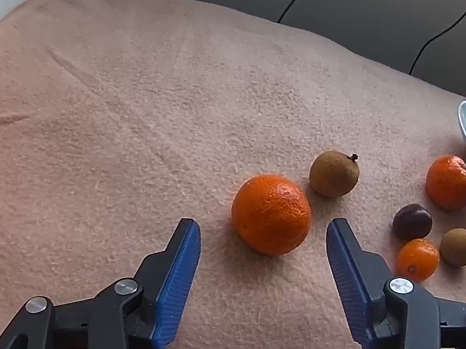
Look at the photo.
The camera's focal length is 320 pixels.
Where along the depth axis is the orange seen at (271, 210), counting from the camera? about 13.1 centimetres
Give me the width of the orange seen at (271, 210), please. about 3.7 centimetres
